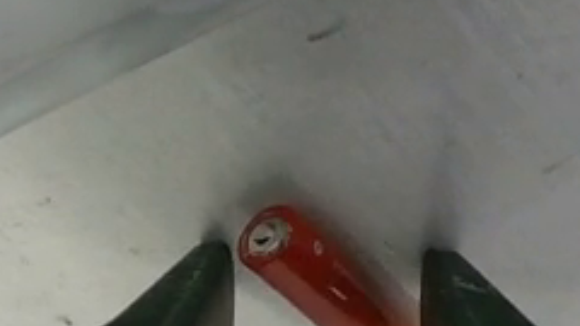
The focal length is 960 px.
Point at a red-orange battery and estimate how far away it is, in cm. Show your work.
Location: (363, 312)
Edge pixels: (315, 325), (364, 268)
Apparent span = √((364 − 315)² + (325 − 268)²) = 75 px
Physical span ≈ 1.1 cm
Depth = focal length × physical span ÷ apparent span = 960 × 1.1 ÷ 75 = 14.1 cm
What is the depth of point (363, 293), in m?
0.15
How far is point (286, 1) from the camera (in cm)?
10.9
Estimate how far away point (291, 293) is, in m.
0.14
